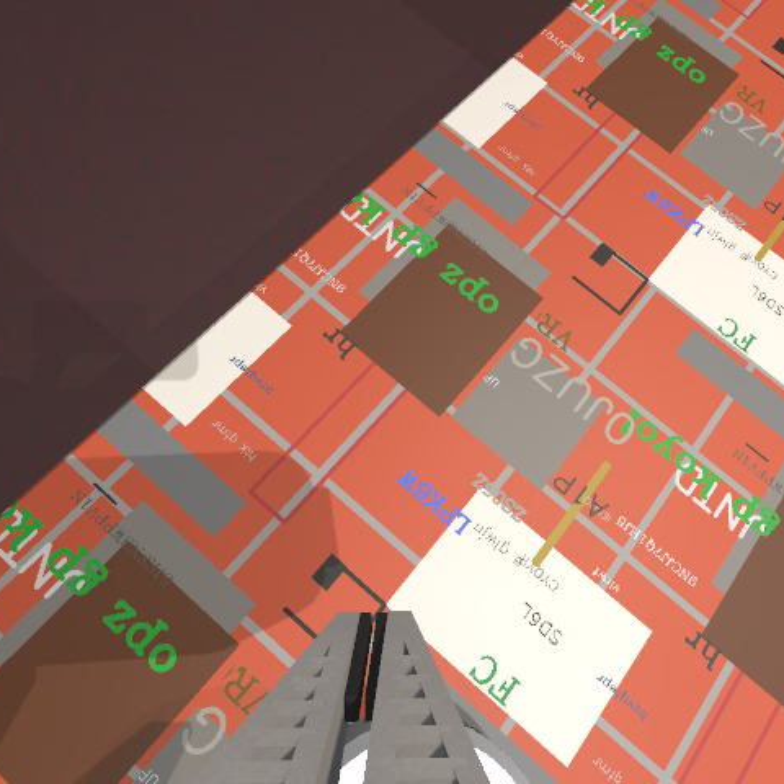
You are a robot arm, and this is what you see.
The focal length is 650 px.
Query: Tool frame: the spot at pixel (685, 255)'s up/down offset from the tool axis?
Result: A correction of 8.4 cm up.
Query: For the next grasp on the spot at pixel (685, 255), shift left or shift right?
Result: Right, no doubt.
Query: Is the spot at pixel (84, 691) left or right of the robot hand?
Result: Left.
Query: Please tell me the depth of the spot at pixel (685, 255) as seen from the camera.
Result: That's 31.9 cm.
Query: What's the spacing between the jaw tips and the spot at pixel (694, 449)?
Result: That's about 21.0 cm.
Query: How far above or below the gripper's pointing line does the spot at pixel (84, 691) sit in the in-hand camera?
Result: Nudge it 7.4 cm down.
